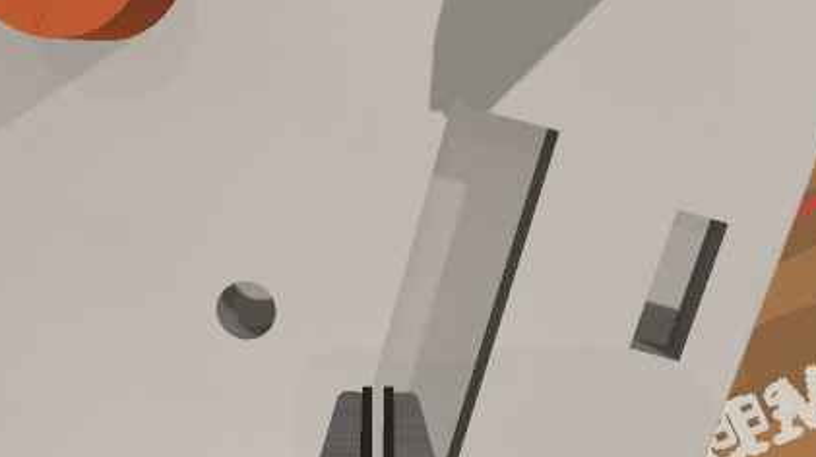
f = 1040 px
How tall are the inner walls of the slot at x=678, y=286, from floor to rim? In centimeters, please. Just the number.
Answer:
0.8
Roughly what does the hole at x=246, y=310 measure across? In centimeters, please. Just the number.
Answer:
0.8
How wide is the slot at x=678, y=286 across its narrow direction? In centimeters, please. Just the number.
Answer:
0.7
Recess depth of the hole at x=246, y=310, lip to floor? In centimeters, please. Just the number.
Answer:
0.6
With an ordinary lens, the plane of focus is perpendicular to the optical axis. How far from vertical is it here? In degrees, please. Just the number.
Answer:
81
